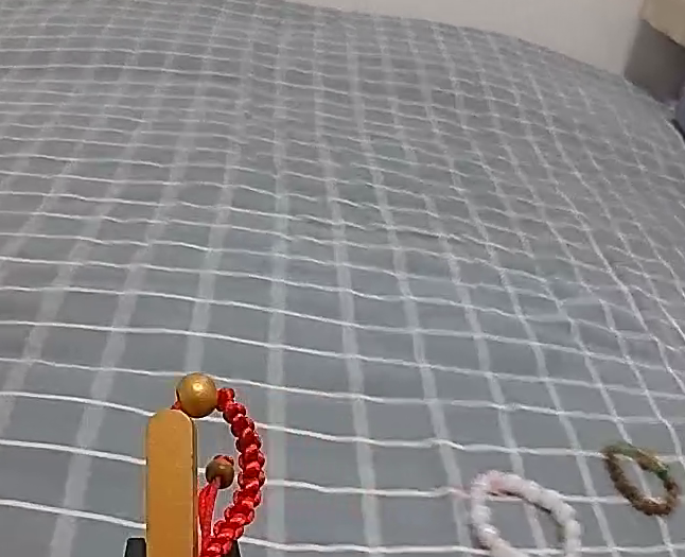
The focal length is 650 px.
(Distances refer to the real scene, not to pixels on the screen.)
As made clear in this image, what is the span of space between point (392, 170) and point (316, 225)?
0.16 meters

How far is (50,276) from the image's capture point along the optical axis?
0.42 m

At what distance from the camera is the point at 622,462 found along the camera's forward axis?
39.3 centimetres

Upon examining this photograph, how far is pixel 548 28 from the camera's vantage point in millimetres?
1118

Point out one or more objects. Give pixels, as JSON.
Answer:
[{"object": "red braided cord bracelet", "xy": [218, 517]}, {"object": "pink bead bracelet", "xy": [522, 525]}, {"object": "brown bead bracelet", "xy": [644, 481]}]

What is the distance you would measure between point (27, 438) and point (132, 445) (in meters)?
0.06

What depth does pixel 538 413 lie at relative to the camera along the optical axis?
1.366 feet

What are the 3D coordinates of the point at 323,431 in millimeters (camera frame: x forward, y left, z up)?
(356, 9, -84)

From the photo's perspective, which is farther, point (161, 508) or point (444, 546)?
point (444, 546)

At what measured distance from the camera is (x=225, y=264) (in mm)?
475

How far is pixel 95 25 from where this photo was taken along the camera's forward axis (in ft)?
2.80

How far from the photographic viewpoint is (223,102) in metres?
0.75

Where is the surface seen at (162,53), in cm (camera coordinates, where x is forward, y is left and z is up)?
(82.4, 22.4, 31.0)

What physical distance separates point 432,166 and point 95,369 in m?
0.48

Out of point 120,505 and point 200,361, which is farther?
point 200,361

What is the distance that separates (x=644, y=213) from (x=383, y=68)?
1.328ft

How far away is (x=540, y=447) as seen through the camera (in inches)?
15.25

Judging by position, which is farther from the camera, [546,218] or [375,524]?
[546,218]
